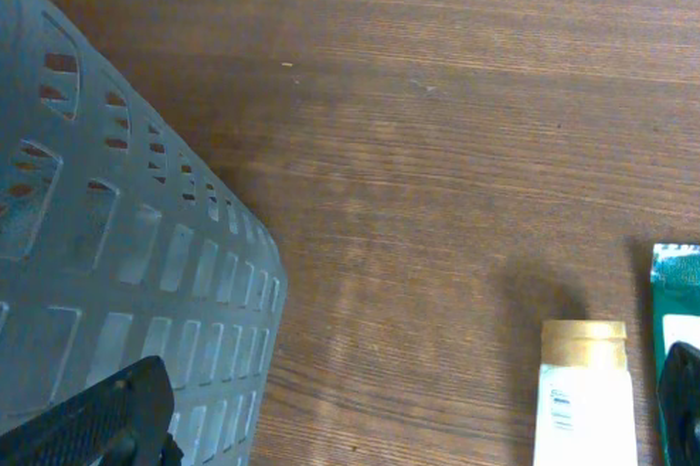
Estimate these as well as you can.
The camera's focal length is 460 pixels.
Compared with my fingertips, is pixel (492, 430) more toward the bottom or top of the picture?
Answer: bottom
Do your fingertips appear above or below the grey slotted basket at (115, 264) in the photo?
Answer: below
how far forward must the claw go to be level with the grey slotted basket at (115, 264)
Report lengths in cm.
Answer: 5 cm
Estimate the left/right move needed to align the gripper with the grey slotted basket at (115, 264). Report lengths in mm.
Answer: 92 mm left
